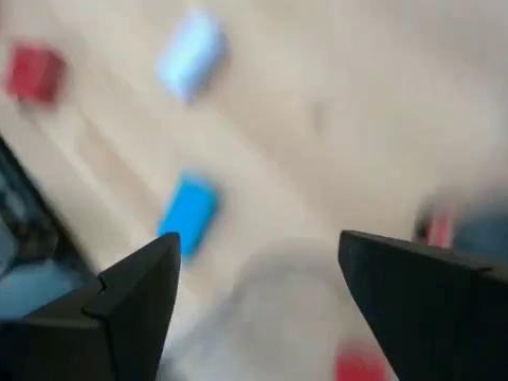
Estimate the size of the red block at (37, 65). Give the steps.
Real size ≈ 5.6 cm
Opposite edges: (31, 100), (41, 45)
Apparent size = √((41 - 31)² + (100 - 45)²) = 56 px
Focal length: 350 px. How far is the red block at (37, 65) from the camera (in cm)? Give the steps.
Distance = focal length · real size / apparent size = 350 · 5.6 / 56 = 35.0 cm
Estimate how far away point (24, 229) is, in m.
0.32
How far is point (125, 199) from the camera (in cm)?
32.6
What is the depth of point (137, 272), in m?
0.08
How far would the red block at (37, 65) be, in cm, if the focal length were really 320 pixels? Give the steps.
Distance = focal length · real size / apparent size = 320 · 5.6 / 56 = 32.0 cm
